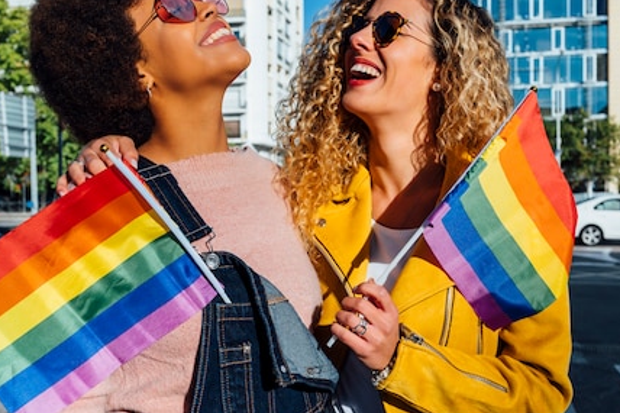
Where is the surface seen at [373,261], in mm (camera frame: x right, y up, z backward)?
(174, -152, -2158)

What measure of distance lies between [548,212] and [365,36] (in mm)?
778

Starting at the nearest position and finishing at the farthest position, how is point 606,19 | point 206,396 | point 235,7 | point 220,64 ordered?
point 206,396 < point 220,64 < point 235,7 < point 606,19

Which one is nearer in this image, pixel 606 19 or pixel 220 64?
pixel 220 64

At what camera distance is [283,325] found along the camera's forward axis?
1704 millimetres

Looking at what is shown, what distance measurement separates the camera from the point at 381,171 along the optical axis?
2362mm

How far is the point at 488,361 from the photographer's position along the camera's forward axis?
6.03 ft

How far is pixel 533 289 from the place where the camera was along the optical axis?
188 centimetres

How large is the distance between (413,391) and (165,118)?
37.3 inches

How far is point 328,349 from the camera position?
205cm

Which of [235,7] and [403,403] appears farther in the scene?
[235,7]

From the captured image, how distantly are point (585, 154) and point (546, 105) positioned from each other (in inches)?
953

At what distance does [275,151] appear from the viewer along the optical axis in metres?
2.73

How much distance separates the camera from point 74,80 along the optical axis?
2012mm

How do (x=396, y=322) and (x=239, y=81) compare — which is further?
(x=239, y=81)

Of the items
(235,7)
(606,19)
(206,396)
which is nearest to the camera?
(206,396)

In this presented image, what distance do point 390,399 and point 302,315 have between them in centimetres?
29

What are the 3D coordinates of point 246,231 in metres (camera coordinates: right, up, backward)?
(-0.15, -0.06, -1.87)

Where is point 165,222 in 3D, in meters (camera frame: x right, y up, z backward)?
(-0.30, -0.03, -1.62)

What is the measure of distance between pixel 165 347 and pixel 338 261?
551 millimetres

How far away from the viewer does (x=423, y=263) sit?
194 cm

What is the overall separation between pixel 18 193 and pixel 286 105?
6592 centimetres

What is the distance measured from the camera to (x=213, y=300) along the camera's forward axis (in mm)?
1708
